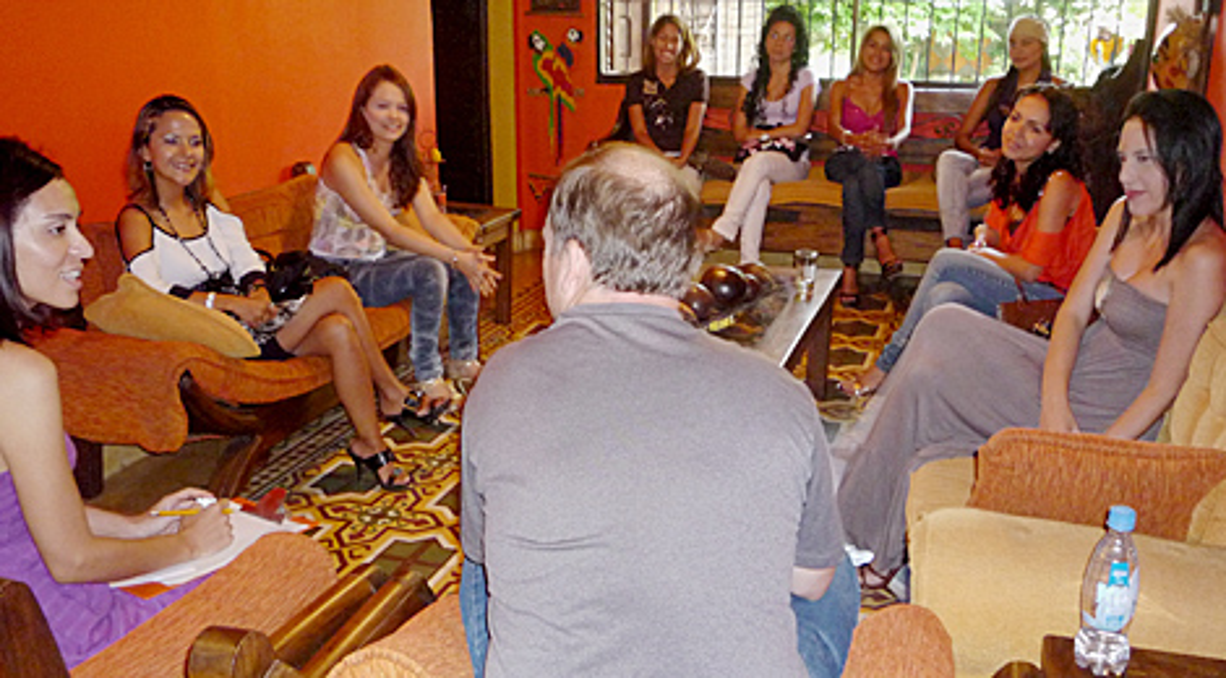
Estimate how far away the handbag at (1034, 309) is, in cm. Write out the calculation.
Opposite edges: (998, 306), (1052, 328)
True size: about 18.2 cm
Apparent size = sqrt((1052 - 998)^2 + (328 - 306)^2) = 58 px
Focal length: about 1000 px
Depth = focal length * true size / apparent size = 1000 * 18.2 / 58 = 313.8 cm
